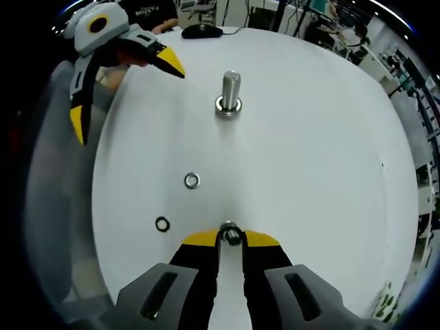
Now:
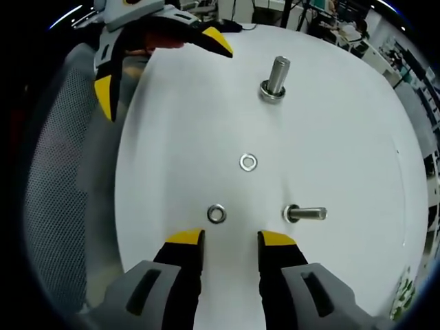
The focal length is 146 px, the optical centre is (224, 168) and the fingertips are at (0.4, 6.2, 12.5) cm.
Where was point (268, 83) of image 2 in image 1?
[222, 99]
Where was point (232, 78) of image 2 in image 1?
[193, 92]
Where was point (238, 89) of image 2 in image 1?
[197, 104]
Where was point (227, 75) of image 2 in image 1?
[189, 89]
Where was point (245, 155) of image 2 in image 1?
[191, 175]
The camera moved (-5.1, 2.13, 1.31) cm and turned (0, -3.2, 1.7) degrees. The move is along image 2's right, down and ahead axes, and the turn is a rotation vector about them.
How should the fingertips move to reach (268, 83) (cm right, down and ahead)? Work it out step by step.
Same point in image 1: (222, 99)
Lens distortion: too large to triangulate
Depth ≈ 15.9 cm
Right of the camera ≈ 5.6 cm
Down from the camera ≈ -10.9 cm
From the fingertips = (right, down, depth) − fingertips = (5.6, -10.9, 15.9) − (0.4, 6.2, 12.5) = (5.2, -17.1, 3.4) cm
Between the fingers? no
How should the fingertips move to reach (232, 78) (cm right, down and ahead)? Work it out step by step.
Same point in image 1: (193, 92)
Lens distortion: too large to triangulate
Depth ≈ 19.3 cm
Right of the camera ≈ 1.1 cm
Down from the camera ≈ -13.8 cm
From the fingertips = (right, down, depth) − fingertips = (1.1, -13.8, 19.3) − (0.4, 6.2, 12.5) = (0.7, -20.0, 6.8) cm
Between the fingers? no
